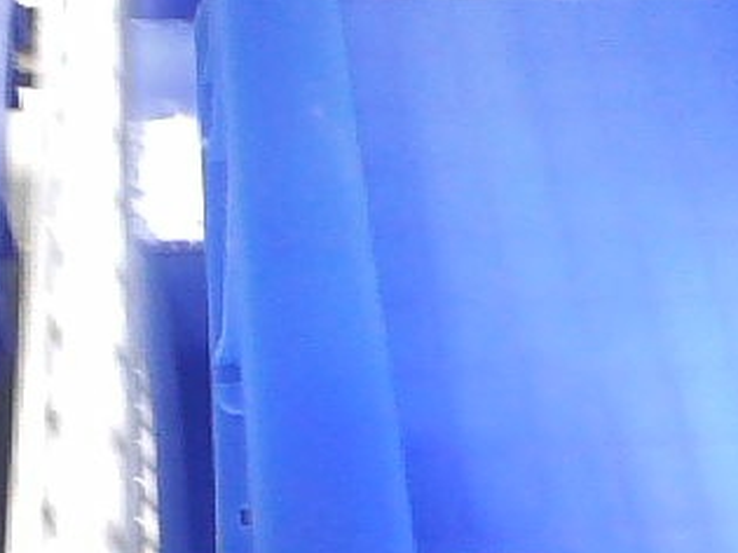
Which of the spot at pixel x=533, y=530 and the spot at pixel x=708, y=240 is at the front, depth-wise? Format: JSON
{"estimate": "spot at pixel x=533, y=530"}
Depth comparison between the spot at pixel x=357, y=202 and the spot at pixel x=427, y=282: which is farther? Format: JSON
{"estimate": "spot at pixel x=427, y=282"}
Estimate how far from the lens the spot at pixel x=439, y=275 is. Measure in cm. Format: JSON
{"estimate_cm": 33.3}
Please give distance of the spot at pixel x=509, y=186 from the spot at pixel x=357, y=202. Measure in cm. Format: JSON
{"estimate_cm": 20.2}
